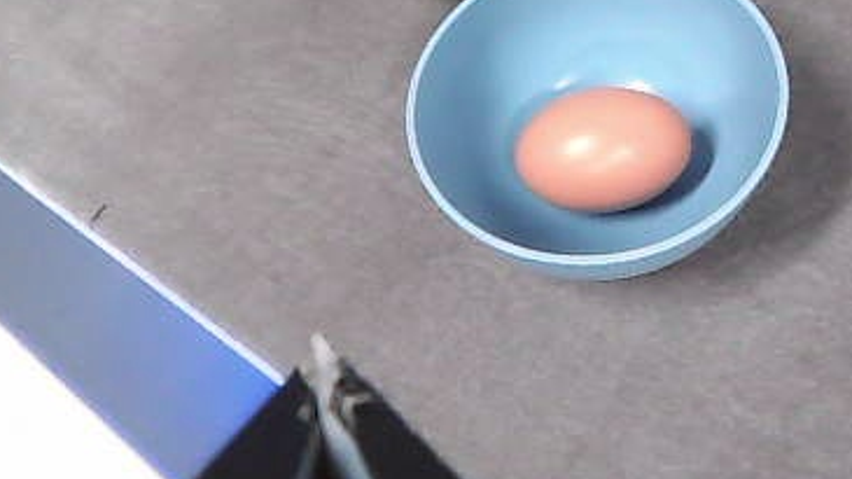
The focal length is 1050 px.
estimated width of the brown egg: 4.3 centimetres
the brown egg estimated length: 6.0 centimetres
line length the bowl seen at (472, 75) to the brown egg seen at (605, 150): 5.7 centimetres
